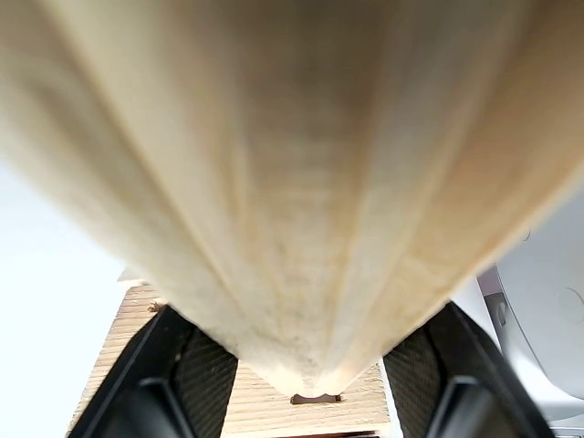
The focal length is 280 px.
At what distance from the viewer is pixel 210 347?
6.6cm

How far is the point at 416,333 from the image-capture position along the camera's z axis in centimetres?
6.2

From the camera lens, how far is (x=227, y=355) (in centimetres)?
7.5

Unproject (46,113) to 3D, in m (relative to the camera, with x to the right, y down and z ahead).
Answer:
(-0.056, -0.027, 0.060)

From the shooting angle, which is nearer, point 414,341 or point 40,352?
point 414,341

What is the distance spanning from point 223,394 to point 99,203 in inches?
2.25

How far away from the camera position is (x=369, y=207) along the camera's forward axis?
46mm

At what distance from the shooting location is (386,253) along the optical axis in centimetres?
5.0

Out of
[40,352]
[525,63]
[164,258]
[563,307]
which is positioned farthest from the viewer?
[40,352]

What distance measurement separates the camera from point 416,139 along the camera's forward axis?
0.040 meters

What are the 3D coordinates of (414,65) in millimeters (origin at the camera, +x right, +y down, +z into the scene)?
(14, -22, 35)

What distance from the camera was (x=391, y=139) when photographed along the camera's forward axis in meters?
0.040

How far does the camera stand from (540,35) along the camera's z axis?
0.112 feet

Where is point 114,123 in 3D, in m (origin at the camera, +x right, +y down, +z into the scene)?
(-0.032, -0.019, 0.047)

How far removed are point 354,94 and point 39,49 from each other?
6.0cm

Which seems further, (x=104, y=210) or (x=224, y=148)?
(x=104, y=210)

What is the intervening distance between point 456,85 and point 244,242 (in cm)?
4.0

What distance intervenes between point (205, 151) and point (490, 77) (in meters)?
0.041

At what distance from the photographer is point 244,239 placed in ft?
0.165

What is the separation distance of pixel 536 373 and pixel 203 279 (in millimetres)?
298

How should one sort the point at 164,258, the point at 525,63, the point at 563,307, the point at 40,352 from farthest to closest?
the point at 40,352 > the point at 563,307 > the point at 164,258 > the point at 525,63

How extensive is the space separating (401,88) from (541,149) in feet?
0.081

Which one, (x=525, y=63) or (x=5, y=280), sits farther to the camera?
(x=5, y=280)
